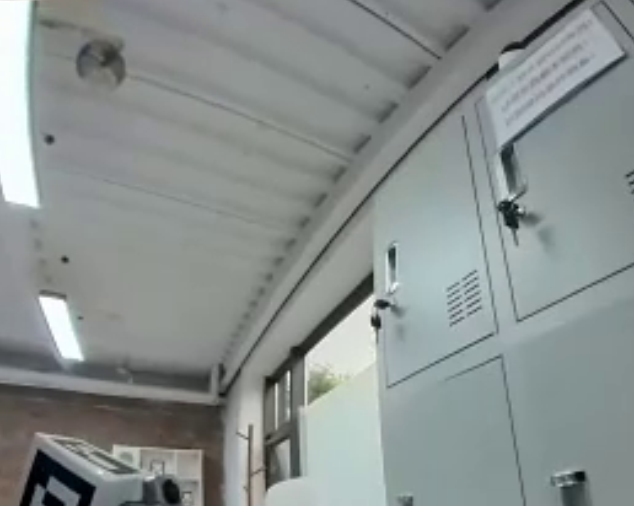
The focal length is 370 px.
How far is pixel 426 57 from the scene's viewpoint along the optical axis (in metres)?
1.70

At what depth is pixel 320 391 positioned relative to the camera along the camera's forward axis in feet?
10.15

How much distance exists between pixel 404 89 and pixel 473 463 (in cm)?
183.9

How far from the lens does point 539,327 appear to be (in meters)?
0.34

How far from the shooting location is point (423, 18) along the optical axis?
154.5cm

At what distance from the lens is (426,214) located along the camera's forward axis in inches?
25.17

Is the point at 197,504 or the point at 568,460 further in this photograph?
the point at 197,504

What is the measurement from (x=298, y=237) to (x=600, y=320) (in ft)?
8.53

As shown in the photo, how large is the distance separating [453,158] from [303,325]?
2871mm

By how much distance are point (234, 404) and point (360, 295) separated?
7.427ft

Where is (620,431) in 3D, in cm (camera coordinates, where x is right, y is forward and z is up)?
(24.4, 21.2, -14.2)

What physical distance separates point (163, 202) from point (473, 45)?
198.4cm

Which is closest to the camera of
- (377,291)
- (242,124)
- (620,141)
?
(620,141)

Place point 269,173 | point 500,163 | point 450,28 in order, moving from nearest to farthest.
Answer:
point 500,163
point 450,28
point 269,173

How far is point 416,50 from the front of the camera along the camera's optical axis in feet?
5.51

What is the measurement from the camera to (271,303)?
10.680 feet

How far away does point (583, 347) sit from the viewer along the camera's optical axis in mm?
279

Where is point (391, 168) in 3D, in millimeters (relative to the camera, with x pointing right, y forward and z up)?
(363, 1986, 445)

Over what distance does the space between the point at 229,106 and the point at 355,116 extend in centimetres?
61.7

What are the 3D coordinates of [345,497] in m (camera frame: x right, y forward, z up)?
(0.067, 2.137, -1.540)

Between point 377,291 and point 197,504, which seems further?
point 197,504

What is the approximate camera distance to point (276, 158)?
2282mm
